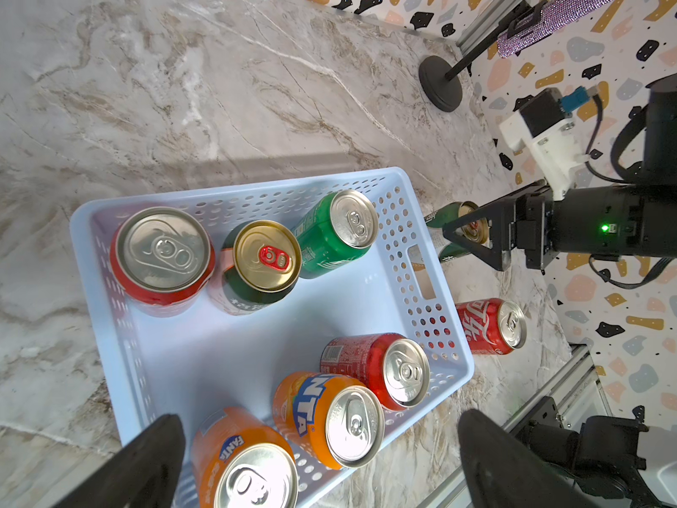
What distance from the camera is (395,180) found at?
363 millimetres

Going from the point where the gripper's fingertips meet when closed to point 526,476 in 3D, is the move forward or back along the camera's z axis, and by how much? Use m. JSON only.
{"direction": "back", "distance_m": 0.027}

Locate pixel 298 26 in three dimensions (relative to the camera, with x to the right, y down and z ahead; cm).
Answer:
(-6.5, -33.1, 45.2)

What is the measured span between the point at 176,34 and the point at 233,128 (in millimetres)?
122

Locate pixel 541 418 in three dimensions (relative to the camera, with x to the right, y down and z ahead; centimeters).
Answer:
(35.3, 26.9, 51.2)

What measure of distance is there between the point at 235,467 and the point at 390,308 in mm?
278

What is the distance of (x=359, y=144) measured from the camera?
458 mm

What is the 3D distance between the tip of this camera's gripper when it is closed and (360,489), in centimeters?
30.6

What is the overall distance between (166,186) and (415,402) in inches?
12.48

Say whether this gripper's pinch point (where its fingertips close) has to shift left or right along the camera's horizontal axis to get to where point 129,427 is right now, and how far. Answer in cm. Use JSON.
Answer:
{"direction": "left", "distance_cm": 12.8}

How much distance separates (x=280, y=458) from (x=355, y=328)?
199 millimetres

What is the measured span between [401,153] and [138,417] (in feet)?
1.589

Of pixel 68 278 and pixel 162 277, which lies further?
pixel 68 278

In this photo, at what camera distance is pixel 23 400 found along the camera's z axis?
0.200 meters

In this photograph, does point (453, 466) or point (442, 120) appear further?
point (442, 120)

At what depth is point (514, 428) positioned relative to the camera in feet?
1.557

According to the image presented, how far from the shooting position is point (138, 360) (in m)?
0.226

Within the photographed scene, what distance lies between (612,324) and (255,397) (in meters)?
0.740

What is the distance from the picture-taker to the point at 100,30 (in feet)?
0.976

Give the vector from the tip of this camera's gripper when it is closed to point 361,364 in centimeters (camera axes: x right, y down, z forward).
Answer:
(2.6, 4.1, 16.5)

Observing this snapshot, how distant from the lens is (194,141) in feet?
1.053

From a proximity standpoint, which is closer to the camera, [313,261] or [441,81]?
[313,261]

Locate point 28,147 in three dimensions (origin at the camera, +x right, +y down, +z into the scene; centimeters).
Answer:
(-27.9, -8.9, 24.1)

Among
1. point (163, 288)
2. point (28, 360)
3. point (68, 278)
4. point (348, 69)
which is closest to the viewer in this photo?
point (163, 288)

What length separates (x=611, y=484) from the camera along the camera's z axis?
38.1 cm

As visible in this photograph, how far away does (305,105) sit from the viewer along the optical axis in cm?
42.0

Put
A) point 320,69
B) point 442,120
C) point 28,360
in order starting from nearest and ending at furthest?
point 28,360 < point 320,69 < point 442,120
